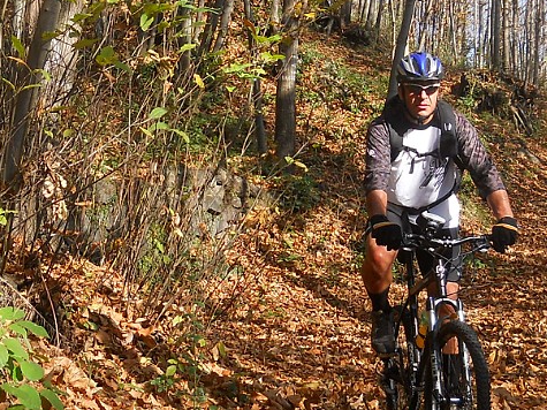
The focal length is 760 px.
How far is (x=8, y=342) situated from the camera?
331 cm

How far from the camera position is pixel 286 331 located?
779 cm

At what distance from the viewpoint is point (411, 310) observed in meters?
4.93

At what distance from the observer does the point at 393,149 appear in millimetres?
4886

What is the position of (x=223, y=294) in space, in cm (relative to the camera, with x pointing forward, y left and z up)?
(770, 50, -90)

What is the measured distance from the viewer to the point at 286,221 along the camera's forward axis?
11.4 metres

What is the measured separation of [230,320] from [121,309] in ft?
5.94

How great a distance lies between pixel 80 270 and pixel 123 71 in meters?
1.40

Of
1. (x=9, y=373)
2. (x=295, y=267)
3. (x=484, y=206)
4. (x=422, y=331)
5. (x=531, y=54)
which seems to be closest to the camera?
(x=9, y=373)

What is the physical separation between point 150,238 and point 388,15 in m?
20.5

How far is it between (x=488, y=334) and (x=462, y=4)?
2620cm

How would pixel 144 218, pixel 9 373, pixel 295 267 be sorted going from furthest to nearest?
pixel 295 267, pixel 144 218, pixel 9 373

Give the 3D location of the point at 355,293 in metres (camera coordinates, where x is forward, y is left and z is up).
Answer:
(9.89, -1.07, -1.15)

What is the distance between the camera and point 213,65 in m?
5.50

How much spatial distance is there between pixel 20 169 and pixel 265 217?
5.34 m

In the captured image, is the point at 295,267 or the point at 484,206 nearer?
the point at 295,267

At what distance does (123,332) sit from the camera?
17.3 ft

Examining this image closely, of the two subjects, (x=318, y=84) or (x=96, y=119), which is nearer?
(x=96, y=119)

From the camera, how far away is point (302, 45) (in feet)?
54.7

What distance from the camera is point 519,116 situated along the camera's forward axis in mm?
20008

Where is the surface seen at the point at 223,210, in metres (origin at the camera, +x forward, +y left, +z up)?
(9.19, 0.60, -0.06)

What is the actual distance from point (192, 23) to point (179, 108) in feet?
6.31

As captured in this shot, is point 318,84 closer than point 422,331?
No
